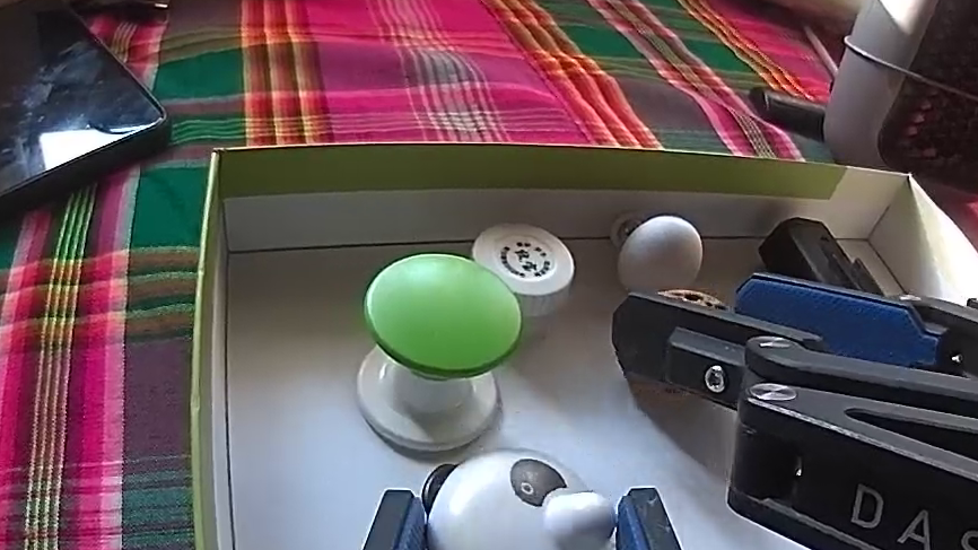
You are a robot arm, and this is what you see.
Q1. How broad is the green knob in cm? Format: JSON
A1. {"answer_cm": 3.2}

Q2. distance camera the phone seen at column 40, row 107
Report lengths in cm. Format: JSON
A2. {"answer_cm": 19.4}

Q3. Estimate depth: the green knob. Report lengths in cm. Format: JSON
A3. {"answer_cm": 14.1}

